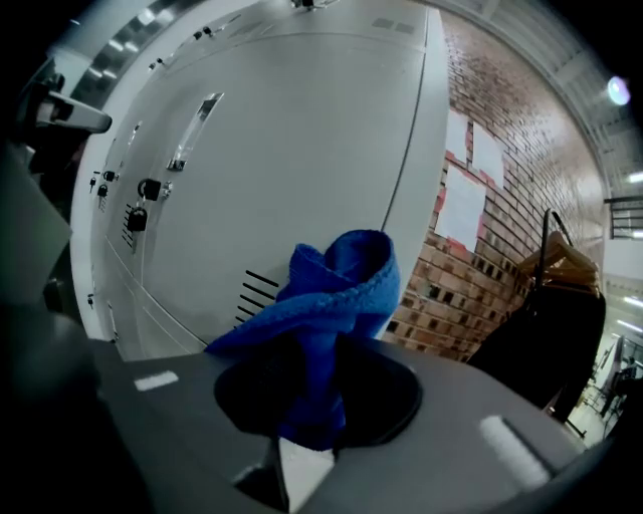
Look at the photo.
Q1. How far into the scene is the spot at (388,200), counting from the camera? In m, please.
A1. 0.095

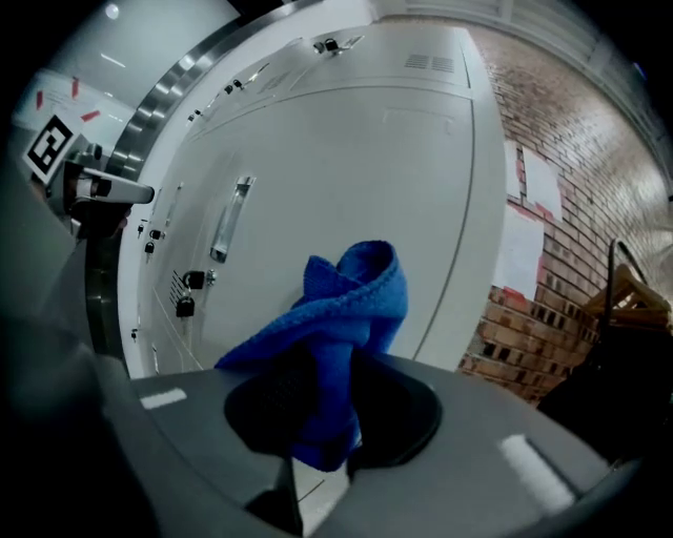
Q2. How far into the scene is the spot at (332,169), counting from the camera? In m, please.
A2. 0.125

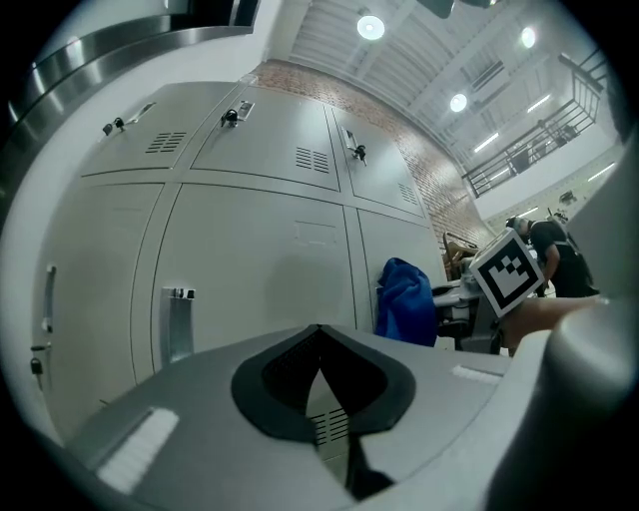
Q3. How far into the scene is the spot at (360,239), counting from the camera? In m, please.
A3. 0.253

